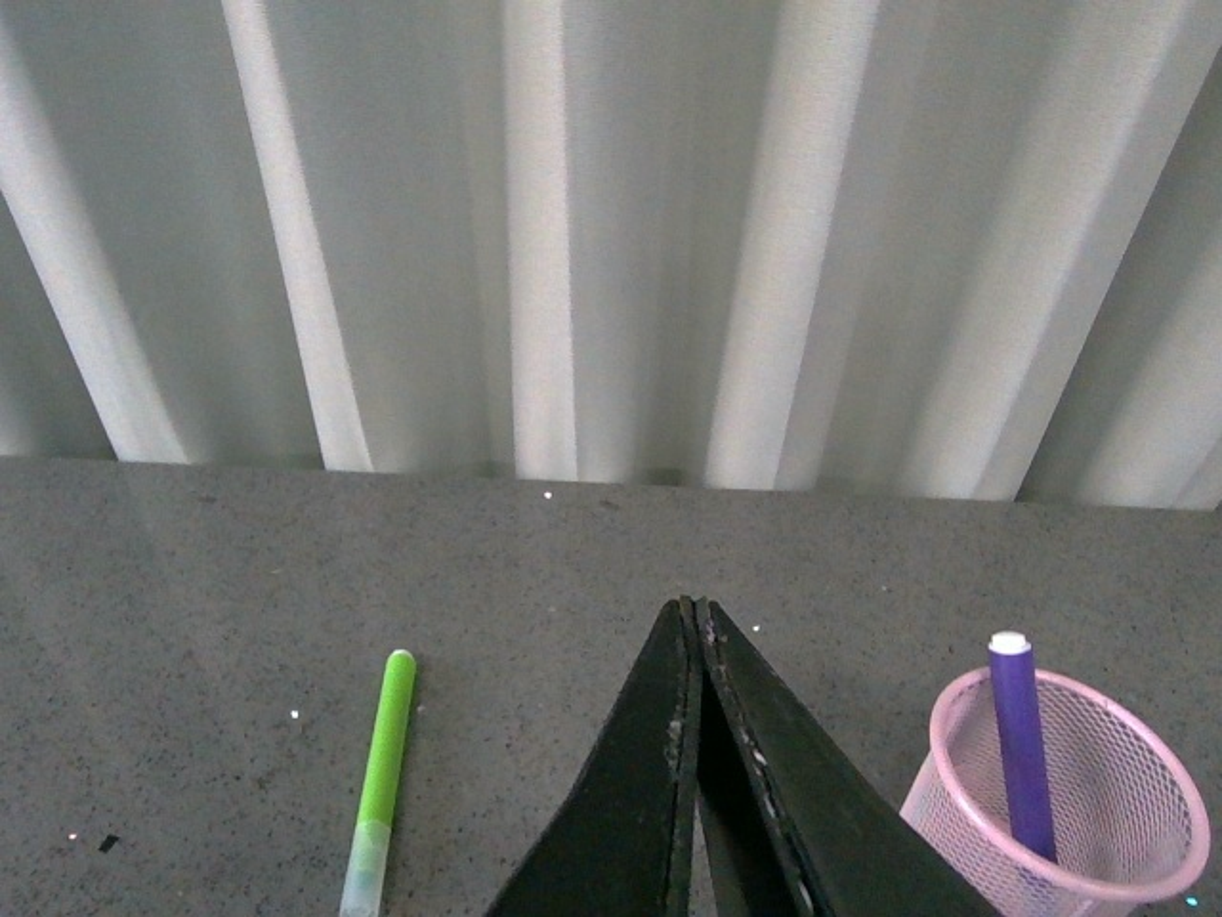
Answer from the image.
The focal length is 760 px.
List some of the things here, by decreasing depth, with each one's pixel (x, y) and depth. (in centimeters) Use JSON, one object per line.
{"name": "white curtain", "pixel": [902, 247], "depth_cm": 50.3}
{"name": "green marker", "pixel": [365, 874], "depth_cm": 31.3}
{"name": "purple marker", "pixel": [1012, 667], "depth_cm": 28.6}
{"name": "pink mesh cup", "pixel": [1133, 824], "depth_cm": 28.6}

